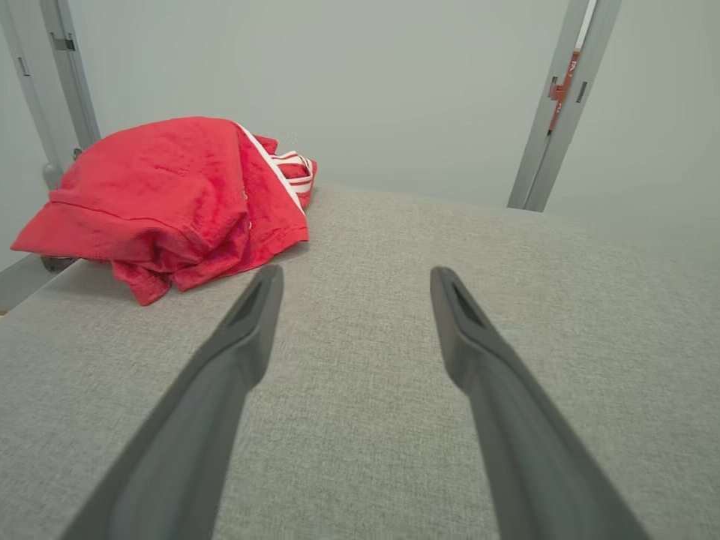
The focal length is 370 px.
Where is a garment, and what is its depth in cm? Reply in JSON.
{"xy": [181, 199], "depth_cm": 28.2}
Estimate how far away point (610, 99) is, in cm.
62.8
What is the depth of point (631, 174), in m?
0.68
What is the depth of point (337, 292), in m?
0.29
